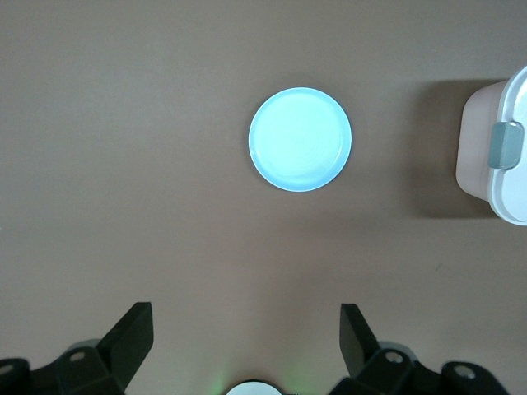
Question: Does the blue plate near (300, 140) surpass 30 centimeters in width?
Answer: No

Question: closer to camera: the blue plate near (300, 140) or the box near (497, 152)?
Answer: box

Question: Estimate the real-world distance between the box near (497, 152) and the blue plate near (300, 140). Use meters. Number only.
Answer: 0.304

